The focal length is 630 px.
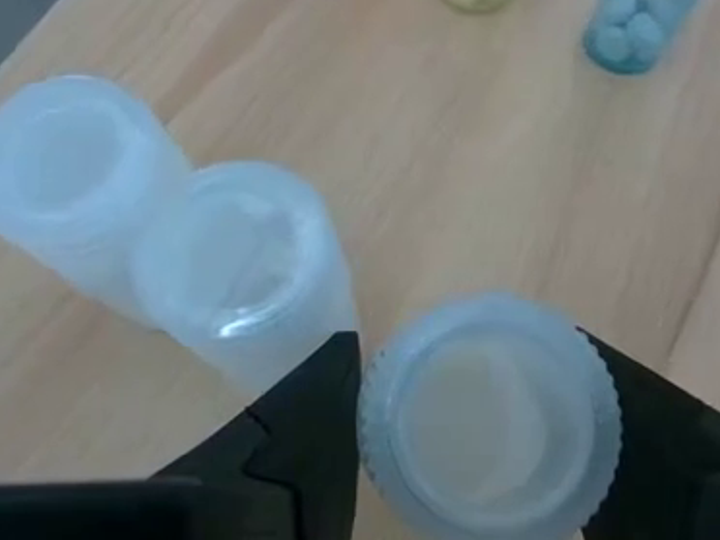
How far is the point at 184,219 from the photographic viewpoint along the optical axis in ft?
0.320

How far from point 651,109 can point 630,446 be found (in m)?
0.124

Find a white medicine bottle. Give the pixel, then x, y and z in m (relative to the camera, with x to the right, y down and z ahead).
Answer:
(488, 417), at (0.015, 0.017, 0.073)

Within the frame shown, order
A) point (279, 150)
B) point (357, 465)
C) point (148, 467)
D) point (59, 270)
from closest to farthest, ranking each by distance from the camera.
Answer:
point (357, 465) → point (59, 270) → point (148, 467) → point (279, 150)

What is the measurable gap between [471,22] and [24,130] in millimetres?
121

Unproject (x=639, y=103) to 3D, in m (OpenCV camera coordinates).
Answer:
(0.077, -0.046, 0.166)

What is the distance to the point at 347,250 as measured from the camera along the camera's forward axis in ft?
0.521

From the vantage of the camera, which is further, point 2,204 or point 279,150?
point 279,150

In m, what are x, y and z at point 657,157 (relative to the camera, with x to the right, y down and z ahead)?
(0.079, -0.030, 0.162)

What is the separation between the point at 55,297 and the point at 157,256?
78 millimetres

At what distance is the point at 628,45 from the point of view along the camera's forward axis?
6.39 inches

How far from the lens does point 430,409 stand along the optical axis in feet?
0.240

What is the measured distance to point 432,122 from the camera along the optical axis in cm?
16.8

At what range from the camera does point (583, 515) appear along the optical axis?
71 millimetres

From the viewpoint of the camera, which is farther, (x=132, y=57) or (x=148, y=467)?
(x=132, y=57)

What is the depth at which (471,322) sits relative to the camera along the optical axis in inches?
2.98

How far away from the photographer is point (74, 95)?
0.368 ft

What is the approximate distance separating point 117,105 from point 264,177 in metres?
0.033
